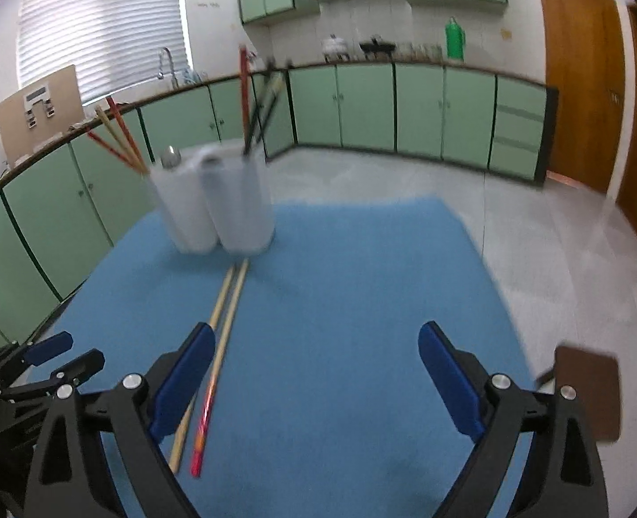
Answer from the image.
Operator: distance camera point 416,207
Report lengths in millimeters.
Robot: About 388 mm
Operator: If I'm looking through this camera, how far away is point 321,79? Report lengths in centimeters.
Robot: About 186.4 cm
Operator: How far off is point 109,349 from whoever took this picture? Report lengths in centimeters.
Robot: About 22.2 cm
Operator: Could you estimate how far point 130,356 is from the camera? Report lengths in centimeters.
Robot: About 21.8 cm
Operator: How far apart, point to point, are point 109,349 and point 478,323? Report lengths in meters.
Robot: About 0.384 m
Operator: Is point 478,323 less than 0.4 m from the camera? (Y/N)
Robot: Y
